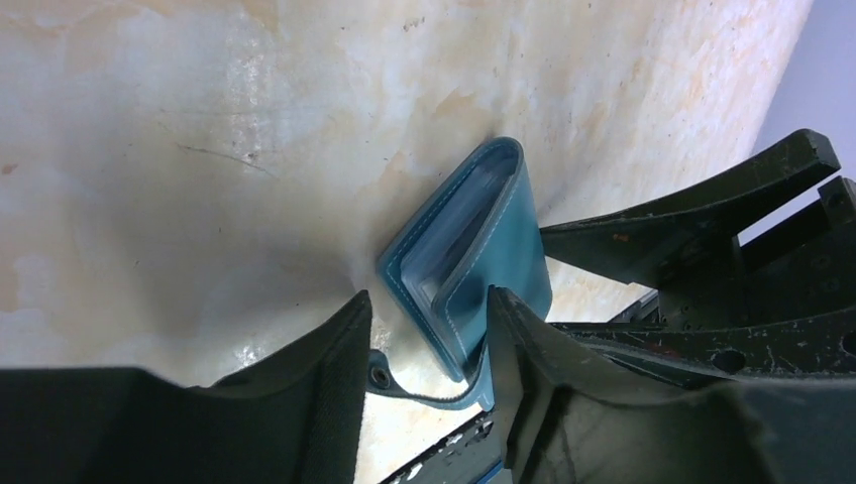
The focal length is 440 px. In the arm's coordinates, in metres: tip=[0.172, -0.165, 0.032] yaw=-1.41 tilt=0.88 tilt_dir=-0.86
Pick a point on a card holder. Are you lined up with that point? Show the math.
Card holder: pixel (464, 247)
Where the gripper would land if it went straight down: (435, 298)
Gap right in the image ≈ 0.017 m
Gap up in the image ≈ 0.013 m
Image right, in the arm's axes = (cos(yaw), sin(yaw)) = (cos(-1.41), sin(-1.41)) = (0.160, -0.987)
Image up, in the arm's axes = (-sin(yaw), cos(yaw)) = (0.987, 0.160)
Move = gap right × image right + gap up × image up = 0.017 × (0.160, -0.987) + 0.013 × (0.987, 0.160) = (0.016, -0.015) m
New position = tip + move = (0.172, -0.165) + (0.016, -0.015) = (0.188, -0.180) m
Distance to move = √(0.016² + (-0.015)²) = 0.022 m
Lined up (within 0.02 m)? 0.022 ≥ 0.02, so no
